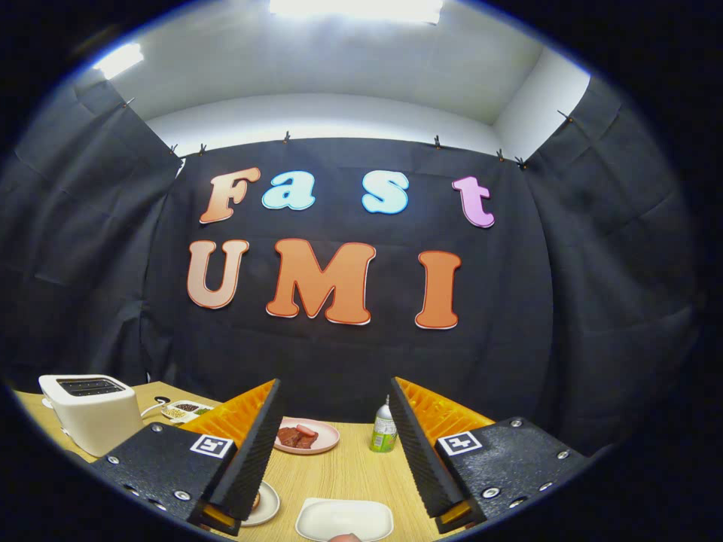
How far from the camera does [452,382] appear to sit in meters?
0.72

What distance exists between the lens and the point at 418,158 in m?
1.07

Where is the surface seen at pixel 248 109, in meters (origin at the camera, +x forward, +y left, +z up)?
(1.345, 0.806, 1.437)

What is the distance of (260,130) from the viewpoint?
124.5 cm

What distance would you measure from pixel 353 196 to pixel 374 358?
0.71 m

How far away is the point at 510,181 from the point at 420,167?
472 millimetres

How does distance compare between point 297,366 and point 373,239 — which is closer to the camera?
point 297,366

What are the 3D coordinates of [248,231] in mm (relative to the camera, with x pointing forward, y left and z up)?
(926, 459, 191)

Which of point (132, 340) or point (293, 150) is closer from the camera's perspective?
point (132, 340)

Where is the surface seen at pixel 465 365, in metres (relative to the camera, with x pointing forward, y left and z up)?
(0.737, -0.362, -0.363)

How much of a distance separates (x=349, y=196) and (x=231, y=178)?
622 mm

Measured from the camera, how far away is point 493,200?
0.97m

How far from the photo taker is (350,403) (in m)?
0.70

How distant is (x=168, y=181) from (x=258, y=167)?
1.918 feet

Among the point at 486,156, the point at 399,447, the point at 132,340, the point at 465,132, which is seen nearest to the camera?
the point at 399,447

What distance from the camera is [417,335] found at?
0.78 metres

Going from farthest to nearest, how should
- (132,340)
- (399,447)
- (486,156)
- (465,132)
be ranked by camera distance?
(465,132), (486,156), (132,340), (399,447)

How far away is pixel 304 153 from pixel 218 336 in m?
1.03

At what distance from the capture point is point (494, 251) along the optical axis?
0.88 meters

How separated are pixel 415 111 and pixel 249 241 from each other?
1488mm

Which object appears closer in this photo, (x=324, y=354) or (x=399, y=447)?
(x=399, y=447)

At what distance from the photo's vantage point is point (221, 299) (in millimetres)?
832

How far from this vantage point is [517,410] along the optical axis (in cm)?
64.5
